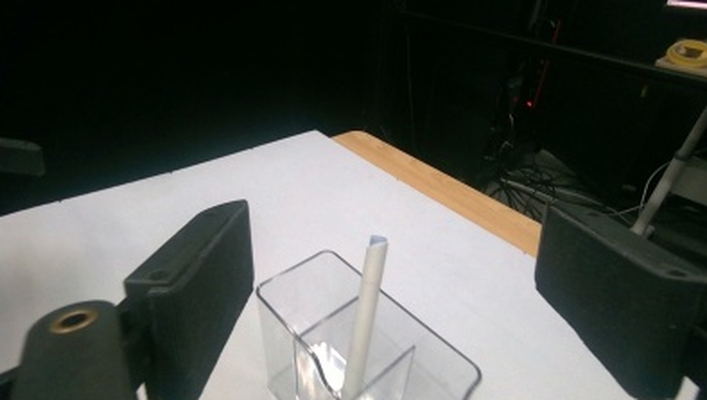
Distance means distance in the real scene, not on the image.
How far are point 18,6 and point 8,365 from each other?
0.57m

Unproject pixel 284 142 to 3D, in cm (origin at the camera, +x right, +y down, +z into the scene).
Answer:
(-11.4, -9.5, 64.3)

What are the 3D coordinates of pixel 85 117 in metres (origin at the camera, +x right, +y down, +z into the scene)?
(-0.497, -0.153, 0.717)

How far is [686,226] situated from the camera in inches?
66.65

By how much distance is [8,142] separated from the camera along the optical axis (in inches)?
11.74

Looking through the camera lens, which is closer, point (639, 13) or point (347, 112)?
point (347, 112)

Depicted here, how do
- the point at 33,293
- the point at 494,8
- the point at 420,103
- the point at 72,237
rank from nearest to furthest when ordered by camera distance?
1. the point at 33,293
2. the point at 72,237
3. the point at 494,8
4. the point at 420,103

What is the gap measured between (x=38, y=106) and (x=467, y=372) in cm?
78.0

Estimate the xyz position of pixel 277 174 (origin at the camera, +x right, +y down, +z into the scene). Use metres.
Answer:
(-0.109, -0.036, 0.558)

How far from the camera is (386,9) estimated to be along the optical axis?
1.31m

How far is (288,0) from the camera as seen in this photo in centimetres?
98.3

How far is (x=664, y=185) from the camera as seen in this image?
1.39 metres

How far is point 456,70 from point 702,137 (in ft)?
2.96

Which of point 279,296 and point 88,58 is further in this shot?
point 88,58

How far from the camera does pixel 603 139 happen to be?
1675 mm

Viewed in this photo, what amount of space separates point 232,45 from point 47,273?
685mm

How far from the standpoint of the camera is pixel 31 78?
63.2cm

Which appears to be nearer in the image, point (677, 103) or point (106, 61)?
point (106, 61)

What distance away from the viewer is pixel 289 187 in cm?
53.0

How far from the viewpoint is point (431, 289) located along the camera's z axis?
39.0 centimetres

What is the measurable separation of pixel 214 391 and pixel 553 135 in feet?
6.65

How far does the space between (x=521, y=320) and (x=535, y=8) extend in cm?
188.3

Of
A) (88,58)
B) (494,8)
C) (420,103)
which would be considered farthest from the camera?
(420,103)
